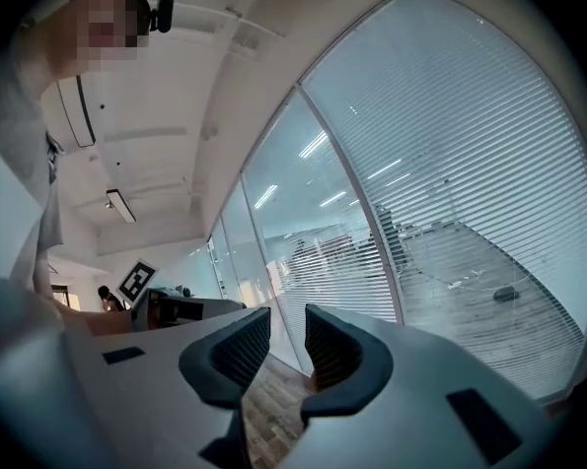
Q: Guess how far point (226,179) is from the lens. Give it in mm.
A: roughly 2026 millimeters
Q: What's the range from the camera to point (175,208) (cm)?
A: roughly 354.7 centimeters
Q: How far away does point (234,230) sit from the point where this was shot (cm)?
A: roughly 213.7 centimeters
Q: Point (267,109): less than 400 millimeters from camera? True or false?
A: false
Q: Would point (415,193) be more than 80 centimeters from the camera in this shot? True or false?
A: false
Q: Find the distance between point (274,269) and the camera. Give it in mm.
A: roughly 1435 millimeters
